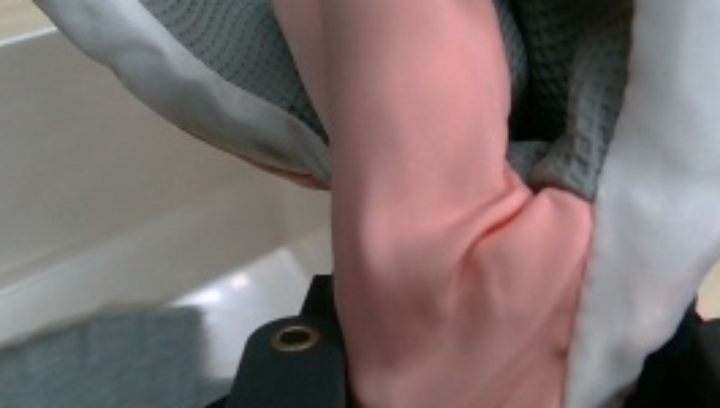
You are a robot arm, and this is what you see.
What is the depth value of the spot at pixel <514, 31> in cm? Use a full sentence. The depth of the spot at pixel <514, 31> is 8.2 cm.
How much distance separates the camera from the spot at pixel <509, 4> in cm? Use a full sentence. The spot at pixel <509, 4> sits 8.1 cm from the camera.
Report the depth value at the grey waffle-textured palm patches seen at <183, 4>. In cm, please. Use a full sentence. The camera is separated from the grey waffle-textured palm patches seen at <183, 4> by 9.9 cm.
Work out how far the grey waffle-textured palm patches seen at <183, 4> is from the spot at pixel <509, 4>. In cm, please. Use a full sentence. The distance from the grey waffle-textured palm patches seen at <183, 4> to the spot at pixel <509, 4> is 5.2 cm.
